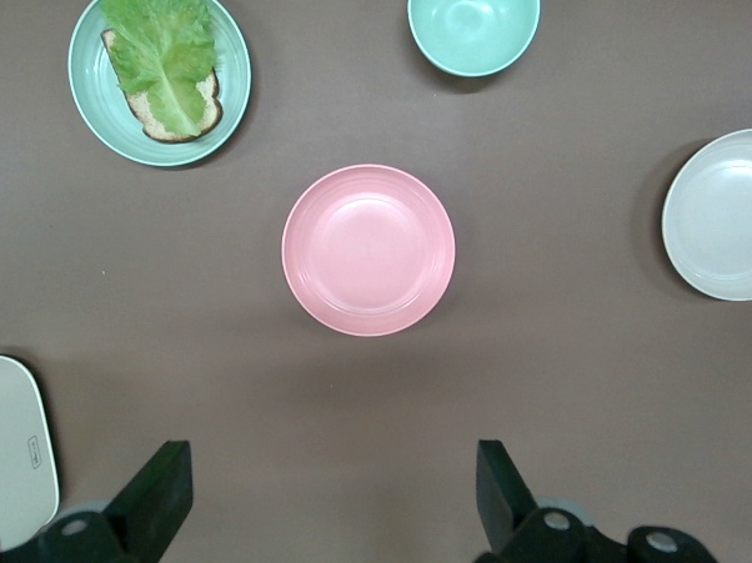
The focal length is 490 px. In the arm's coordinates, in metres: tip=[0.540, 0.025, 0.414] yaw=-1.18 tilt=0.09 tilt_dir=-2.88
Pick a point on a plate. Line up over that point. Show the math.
Plate: pixel (369, 232)
Where the gripper would land: (361, 260)
Gap right in the image: about 0.010 m
Gap up in the image: about 0.033 m
Image right, in the arm's axes = (cos(yaw), sin(yaw)) = (cos(-1.18), sin(-1.18)) = (0.381, -0.925)
Image up, in the arm's axes = (-sin(yaw), cos(yaw)) = (0.925, 0.381)
Move = gap right * image right + gap up * image up = 0.010 * (0.381, -0.925) + 0.033 * (0.925, 0.381) = (0.034, 0.003) m
Goal = tip + move = (0.540, 0.025) + (0.034, 0.003) = (0.574, 0.028) m
Length of the move = sqrt(0.034^2 + 0.003^2) = 0.034 m
Lined up before moving (within 0.02 m)? 0.034 >= 0.02, so no
